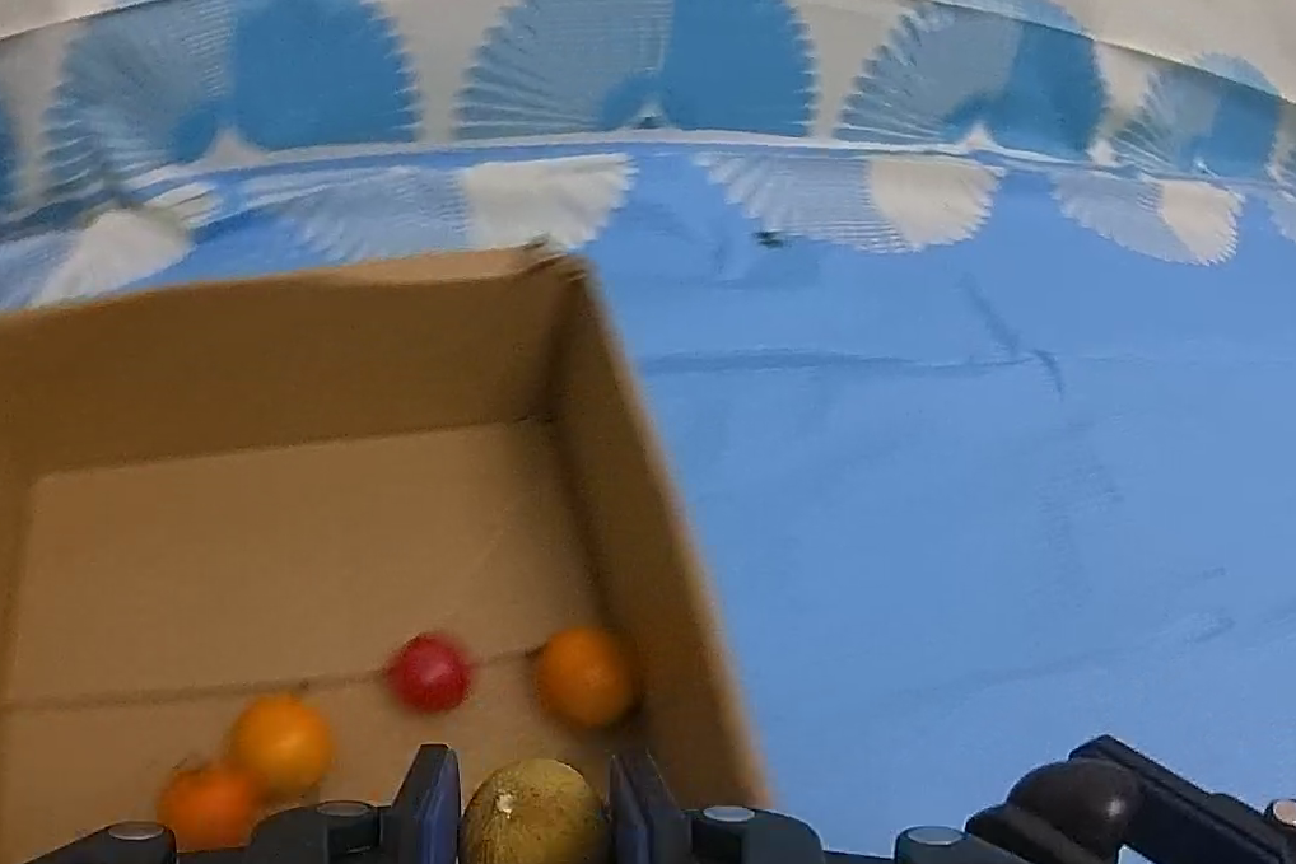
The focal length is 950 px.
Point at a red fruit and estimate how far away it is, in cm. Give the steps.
Pixel: (425, 675)
Opposite edges: (402, 703), (459, 647)
Apparent span = sqrt((459 - 402)^2 + (703 - 647)^2) = 80 px
Actual span: about 3.2 cm
Distance from the camera = focal length * actual span / apparent span = 950 * 3.2 / 80 = 38.0 cm
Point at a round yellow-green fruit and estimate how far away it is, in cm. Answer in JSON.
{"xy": [532, 835], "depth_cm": 12.7}
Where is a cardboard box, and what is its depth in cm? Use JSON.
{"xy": [164, 508], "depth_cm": 42.6}
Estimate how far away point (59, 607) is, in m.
0.389
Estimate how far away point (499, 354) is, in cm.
43.0
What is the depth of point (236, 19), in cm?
52.8
